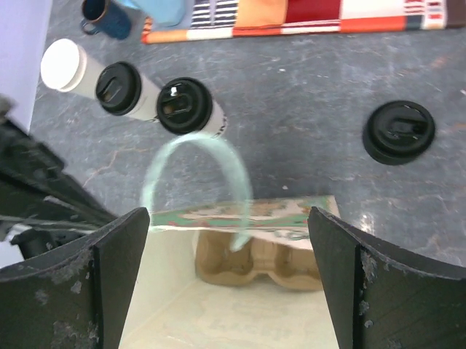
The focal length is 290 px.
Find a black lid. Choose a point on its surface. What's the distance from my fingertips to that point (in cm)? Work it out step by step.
Where the fingertips would meet: pixel (227, 214), depth ≈ 14.9 cm
Black lid: pixel (398, 134), depth ≈ 38.6 cm
Ahead = object depth - fingertip depth = 38.6 - 14.9 = 23.7 cm
Right of the fingertips ≈ 23.0 cm
Down from the fingertips ≈ -7.7 cm
Distance = sqrt(ahead^2 + right^2 + down^2) = sqrt(23.7^2 + 23.0^2 + (-7.7)^2) = 33.9 cm
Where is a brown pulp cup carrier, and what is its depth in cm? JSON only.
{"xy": [292, 267], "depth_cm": 41.0}
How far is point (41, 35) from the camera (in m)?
0.709
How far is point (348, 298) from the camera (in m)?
0.101
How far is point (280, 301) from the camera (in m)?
0.376
